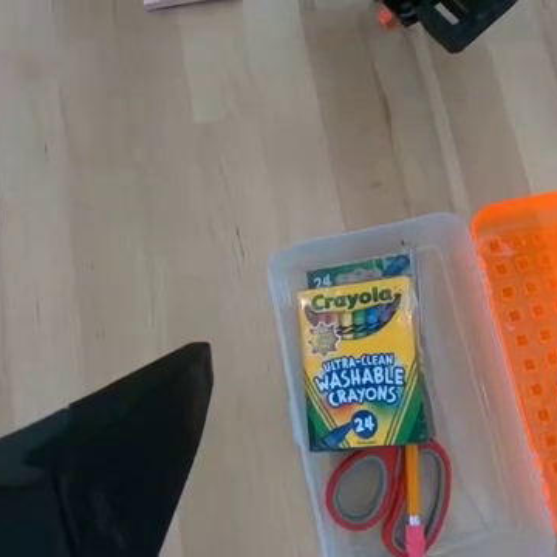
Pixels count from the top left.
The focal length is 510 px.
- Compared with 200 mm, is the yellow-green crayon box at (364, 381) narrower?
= yes
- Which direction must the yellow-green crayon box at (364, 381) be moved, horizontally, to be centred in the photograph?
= left
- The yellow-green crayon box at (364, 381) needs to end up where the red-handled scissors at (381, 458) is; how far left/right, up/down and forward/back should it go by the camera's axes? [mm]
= right by 12 / down by 53 / forward by 21
